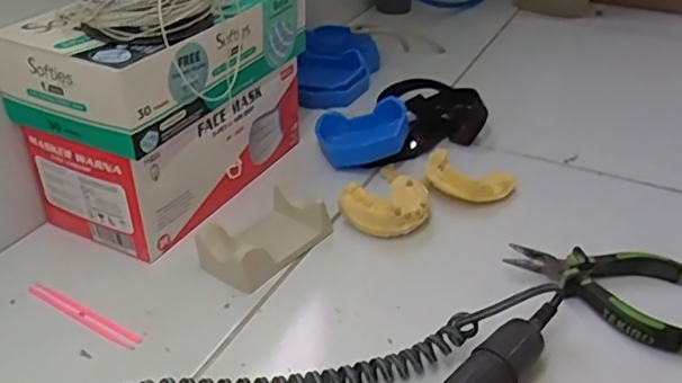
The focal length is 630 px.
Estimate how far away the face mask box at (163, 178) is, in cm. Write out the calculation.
Opposite edges: (42, 200), (299, 138)
Actual size ~ 20.8 cm
Size in the image = sqrt((299 - 42)**2 + (200 - 138)**2) = 264 px
Distance from the camera = focal length * actual size / size in the image = 630 * 20.8 / 264 = 49.6 cm
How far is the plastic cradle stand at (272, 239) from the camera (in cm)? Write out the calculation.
Opposite edges: (211, 274), (321, 200)
Actual size ~ 9.2 cm
Size in the image = sqrt((321 - 211)**2 + (274 - 200)**2) = 133 px
Distance from the camera = focal length * actual size / size in the image = 630 * 9.2 / 133 = 43.6 cm
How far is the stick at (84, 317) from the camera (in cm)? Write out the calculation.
Opposite edges: (30, 286), (137, 345)
Actual size ~ 7.7 cm
Size in the image = sqrt((137 - 30)**2 + (345 - 286)**2) = 122 px
Distance from the camera = focal length * actual size / size in the image = 630 * 7.7 / 122 = 39.8 cm
